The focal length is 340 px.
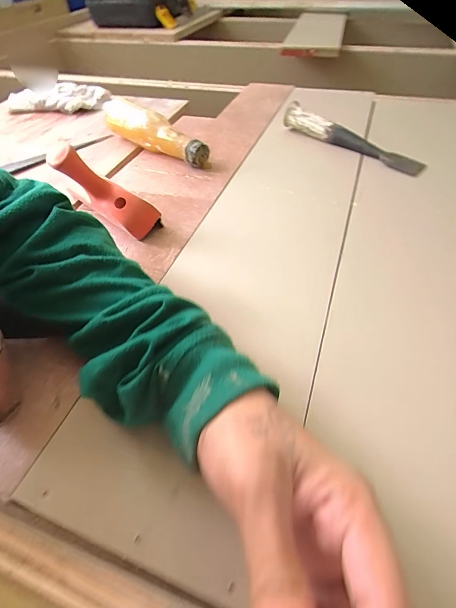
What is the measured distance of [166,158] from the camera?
47.0cm

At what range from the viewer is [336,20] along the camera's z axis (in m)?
1.073

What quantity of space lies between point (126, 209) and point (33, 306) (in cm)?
15.0

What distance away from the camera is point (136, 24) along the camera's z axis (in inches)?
42.38

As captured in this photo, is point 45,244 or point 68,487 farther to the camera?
point 45,244

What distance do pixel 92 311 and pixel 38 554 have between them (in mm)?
124

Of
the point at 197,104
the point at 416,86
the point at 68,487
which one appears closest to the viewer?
the point at 68,487

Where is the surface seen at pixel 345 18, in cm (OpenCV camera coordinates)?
(37.2, -90.4, 106.5)

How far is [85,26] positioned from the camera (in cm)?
112.2

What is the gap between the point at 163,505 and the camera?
187mm

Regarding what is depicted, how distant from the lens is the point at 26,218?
0.218 metres

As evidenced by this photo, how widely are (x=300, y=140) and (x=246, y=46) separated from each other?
0.734m

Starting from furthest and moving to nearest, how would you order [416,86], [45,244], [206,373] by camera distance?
[416,86], [45,244], [206,373]

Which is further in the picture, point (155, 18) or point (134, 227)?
point (155, 18)

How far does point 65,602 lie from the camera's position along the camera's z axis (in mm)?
138

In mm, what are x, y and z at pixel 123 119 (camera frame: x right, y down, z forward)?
(-151, -265, 484)

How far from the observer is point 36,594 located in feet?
0.459

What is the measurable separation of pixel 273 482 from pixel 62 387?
6.88 inches

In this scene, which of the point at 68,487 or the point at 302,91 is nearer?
the point at 68,487

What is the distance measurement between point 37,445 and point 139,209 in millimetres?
223

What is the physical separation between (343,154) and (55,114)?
19.80 inches

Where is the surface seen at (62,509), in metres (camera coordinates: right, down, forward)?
(-0.093, 0.115, 0.189)

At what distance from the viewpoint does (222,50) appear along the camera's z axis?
104.9 centimetres
